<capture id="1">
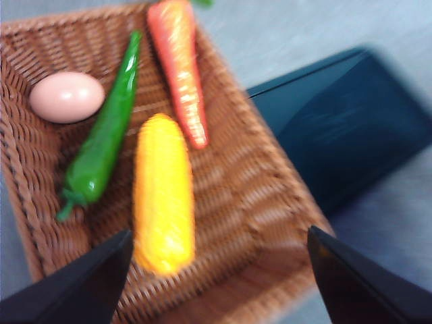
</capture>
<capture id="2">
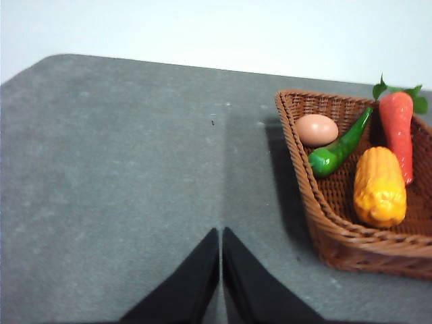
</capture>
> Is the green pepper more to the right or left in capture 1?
Left
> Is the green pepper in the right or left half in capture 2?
Right
